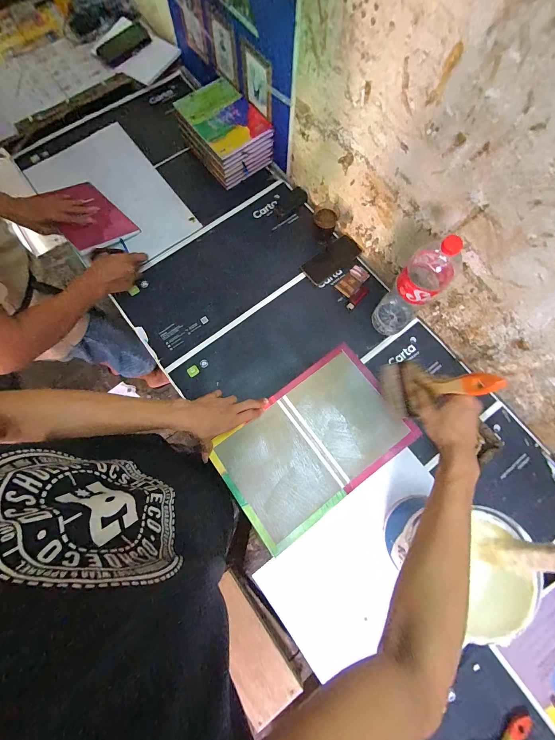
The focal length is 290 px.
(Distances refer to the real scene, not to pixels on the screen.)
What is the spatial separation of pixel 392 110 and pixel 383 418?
57.8 cm

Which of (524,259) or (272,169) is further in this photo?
(272,169)

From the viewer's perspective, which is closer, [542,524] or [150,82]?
[542,524]

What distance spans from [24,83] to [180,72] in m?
0.551

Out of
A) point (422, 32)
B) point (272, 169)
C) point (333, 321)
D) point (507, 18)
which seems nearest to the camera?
point (507, 18)

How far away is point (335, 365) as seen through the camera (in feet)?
2.003

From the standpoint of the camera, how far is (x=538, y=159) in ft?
1.360

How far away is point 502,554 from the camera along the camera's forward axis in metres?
0.473

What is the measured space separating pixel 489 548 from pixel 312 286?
0.676m

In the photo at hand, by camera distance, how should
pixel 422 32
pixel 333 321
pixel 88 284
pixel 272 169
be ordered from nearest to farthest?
pixel 422 32 → pixel 88 284 → pixel 333 321 → pixel 272 169

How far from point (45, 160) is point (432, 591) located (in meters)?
1.431

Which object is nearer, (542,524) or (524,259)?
(524,259)

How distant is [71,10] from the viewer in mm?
1065

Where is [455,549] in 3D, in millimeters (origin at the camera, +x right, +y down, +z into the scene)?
(202, 203, 330)

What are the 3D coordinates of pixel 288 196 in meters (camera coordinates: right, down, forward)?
(0.032, -0.531, 0.893)

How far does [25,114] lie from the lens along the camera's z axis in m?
0.941

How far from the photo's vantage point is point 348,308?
795 millimetres

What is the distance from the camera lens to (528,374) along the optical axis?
0.635 meters

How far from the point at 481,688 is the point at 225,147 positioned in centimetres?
137.7

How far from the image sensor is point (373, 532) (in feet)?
2.133

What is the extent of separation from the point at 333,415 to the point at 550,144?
0.514 meters

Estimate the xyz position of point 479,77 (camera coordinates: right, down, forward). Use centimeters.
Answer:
(28.6, -41.5, 41.4)

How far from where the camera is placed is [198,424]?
1.582 ft
